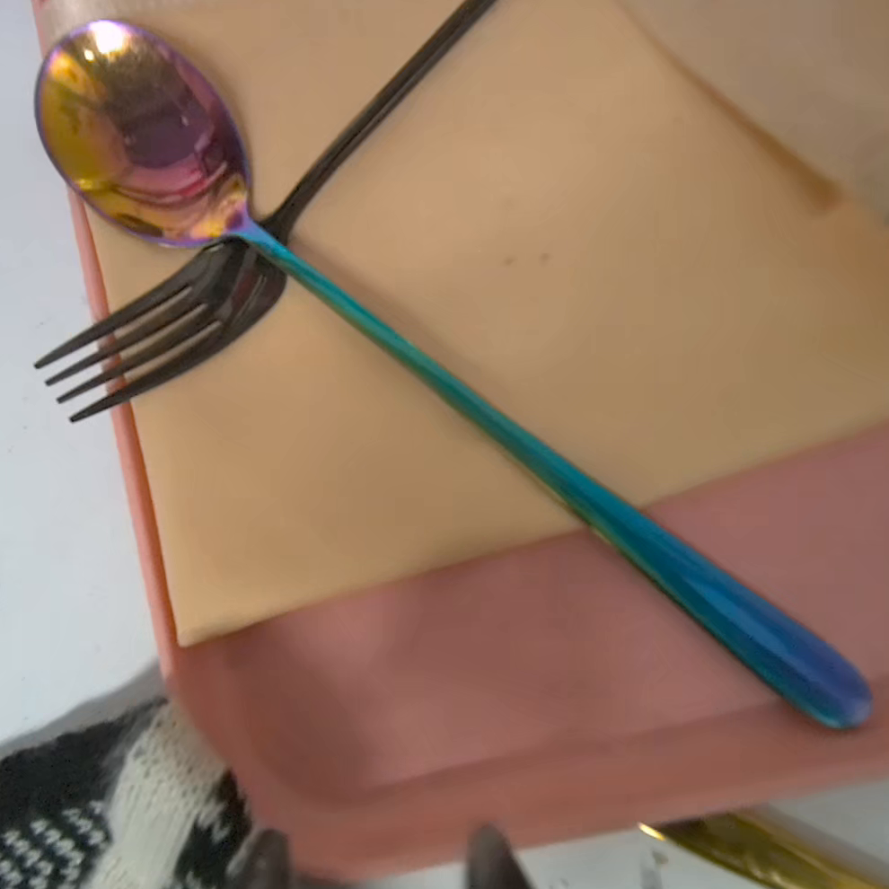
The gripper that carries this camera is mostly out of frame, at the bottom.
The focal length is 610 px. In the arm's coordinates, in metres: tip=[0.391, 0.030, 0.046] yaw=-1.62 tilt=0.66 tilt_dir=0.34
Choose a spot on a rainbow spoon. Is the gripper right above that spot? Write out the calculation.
Rainbow spoon: pixel (147, 138)
Going straight down, the gripper lands at: (411, 801)
Offset right in the picture ≈ -0.057 m
Offset up in the picture ≈ 0.136 m
Picture right, in the arm's axes = (cos(yaw), sin(yaw)) = (cos(-1.62), sin(-1.62)) = (-0.049, -0.999)
Picture up, in the arm's axes = (-sin(yaw), cos(yaw)) = (0.999, -0.049)
Move = offset right × picture right + offset up × picture up = -0.057 × (-0.049, -0.999) + 0.136 × (0.999, -0.049) = (0.139, 0.050) m
Target = tip + move = (0.391, 0.030) + (0.139, 0.050) = (0.530, 0.080) m
Length of the move = √(0.139² + 0.050²) = 0.148 m
Lined up (within 0.02 m)? 0.148 ≥ 0.02, so no
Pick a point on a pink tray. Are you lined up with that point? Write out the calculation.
Pink tray: pixel (531, 755)
Going straight down, the gripper lands at: (411, 801)
Offset right in the picture ≈ 0.025 m
Offset up in the picture ≈ 0.010 m
Picture right, in the arm's axes = (cos(yaw), sin(yaw)) = (cos(-1.62), sin(-1.62)) = (-0.049, -0.999)
Picture up, in the arm's axes = (-sin(yaw), cos(yaw)) = (0.999, -0.049)
Move = offset right × picture right + offset up × picture up = 0.025 × (-0.049, -0.999) + 0.010 × (0.999, -0.049) = (0.009, -0.025) m
Target = tip + move = (0.391, 0.030) + (0.009, -0.025) = (0.400, 0.005) m
Length of the move = √(0.009² + (-0.025)²) = 0.027 m
Lined up (within 0.02 m)? 0.027 ≥ 0.02, so no
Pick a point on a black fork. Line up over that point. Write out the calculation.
Black fork: pixel (158, 336)
Going straight down, the gripper lands at: (411, 801)
Offset right in the picture ≈ -0.060 m
Offset up in the picture ≈ 0.097 m
Picture right, in the arm's axes = (cos(yaw), sin(yaw)) = (cos(-1.62), sin(-1.62)) = (-0.049, -0.999)
Picture up, in the arm's axes = (-sin(yaw), cos(yaw)) = (0.999, -0.049)
Move = offset right × picture right + offset up × picture up = -0.060 × (-0.049, -0.999) + 0.097 × (0.999, -0.049) = (0.100, 0.055) m
Target = tip + move = (0.391, 0.030) + (0.100, 0.055) = (0.491, 0.085) m
Length of the move = √(0.100² + 0.055²) = 0.114 m
Lined up before the move (within 0.02 m)? 0.114 ≥ 0.02, so no
